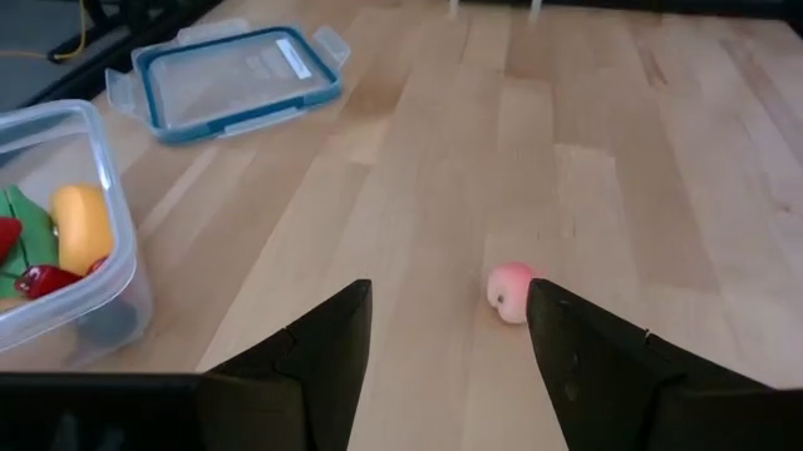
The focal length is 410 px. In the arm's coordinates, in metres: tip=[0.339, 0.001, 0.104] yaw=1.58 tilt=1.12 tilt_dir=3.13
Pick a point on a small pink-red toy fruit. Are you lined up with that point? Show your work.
Small pink-red toy fruit: pixel (511, 276)
Spot straight below the gripper: (421, 435)
Gap right in the image ~ 0.049 m
Gap up in the image ~ 0.072 m
Image right, in the arm's axes = (cos(yaw), sin(yaw)) = (cos(1.58), sin(1.58)) = (-0.009, 1.000)
Image up, in the arm's axes = (-sin(yaw), cos(yaw)) = (-1.000, -0.009)
Move = gap right * image right + gap up * image up = 0.049 * (-0.009, 1.000) + 0.072 * (-1.000, -0.009) = (-0.072, 0.048) m
Target = tip + move = (0.339, 0.001) + (-0.072, 0.048) = (0.267, 0.049) m
Length of the move = sqrt((-0.072)**2 + 0.048**2) = 0.087 m
Lined up (within 0.02 m)? 0.087 >= 0.02, so no
